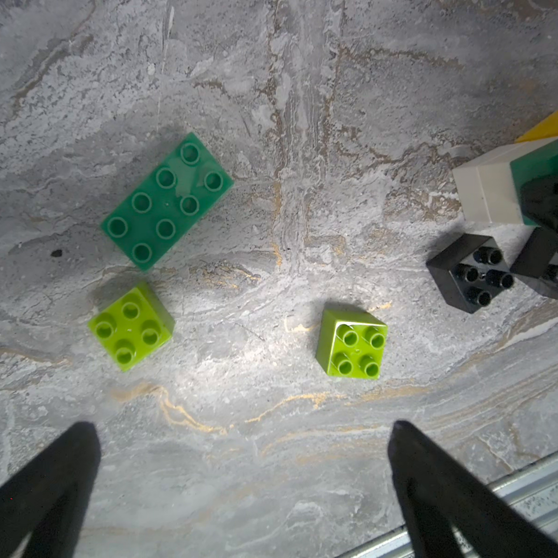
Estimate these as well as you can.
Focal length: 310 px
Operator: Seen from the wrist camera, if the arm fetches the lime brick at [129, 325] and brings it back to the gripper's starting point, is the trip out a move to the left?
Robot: yes
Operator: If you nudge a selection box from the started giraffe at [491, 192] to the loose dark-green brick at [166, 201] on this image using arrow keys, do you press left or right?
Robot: left
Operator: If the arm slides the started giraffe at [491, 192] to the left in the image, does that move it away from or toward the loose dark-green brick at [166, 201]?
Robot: toward
